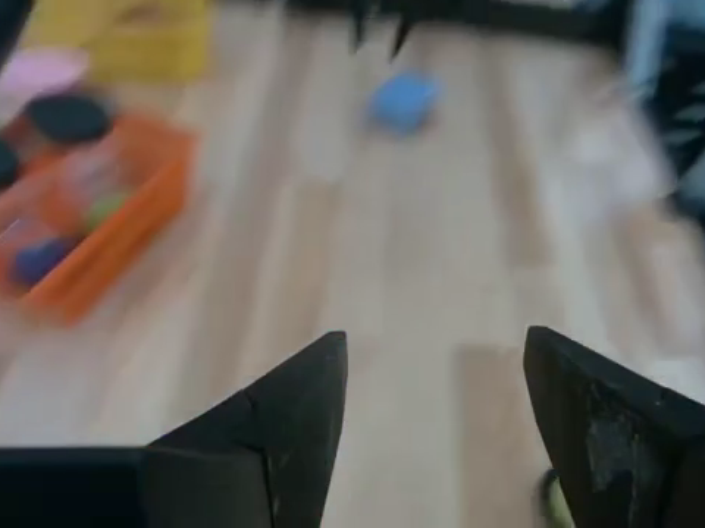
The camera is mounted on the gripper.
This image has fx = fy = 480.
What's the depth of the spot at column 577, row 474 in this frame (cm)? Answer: Around 7.8 centimetres.
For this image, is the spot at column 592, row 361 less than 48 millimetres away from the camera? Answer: nope
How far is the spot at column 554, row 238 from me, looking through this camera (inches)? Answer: Somewhere near 14.9 inches.
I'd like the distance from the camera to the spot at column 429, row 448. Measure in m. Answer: It's about 0.273 metres away.
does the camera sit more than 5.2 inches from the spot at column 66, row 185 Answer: yep
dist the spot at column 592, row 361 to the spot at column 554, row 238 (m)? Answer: It's about 0.323 metres.
